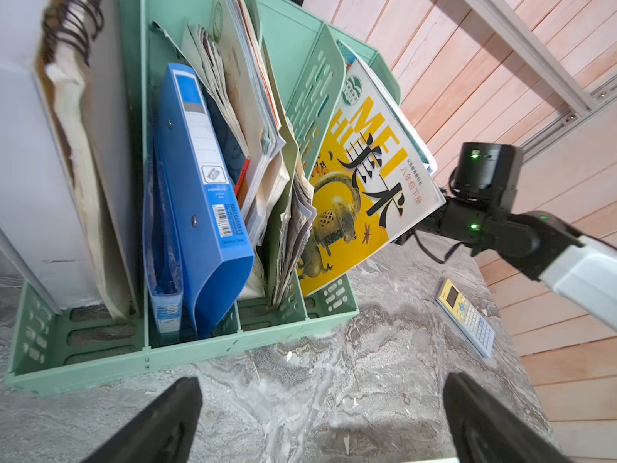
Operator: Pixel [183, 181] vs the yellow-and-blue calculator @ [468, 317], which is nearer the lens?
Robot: Pixel [183, 181].
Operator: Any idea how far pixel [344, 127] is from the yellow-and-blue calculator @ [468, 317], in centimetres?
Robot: Around 49.8cm.
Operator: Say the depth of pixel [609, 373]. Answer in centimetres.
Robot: Around 50.3cm.
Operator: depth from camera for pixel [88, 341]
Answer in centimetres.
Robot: Around 28.0cm.
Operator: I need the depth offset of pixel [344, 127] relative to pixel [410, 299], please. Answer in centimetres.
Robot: Around -20.7cm.
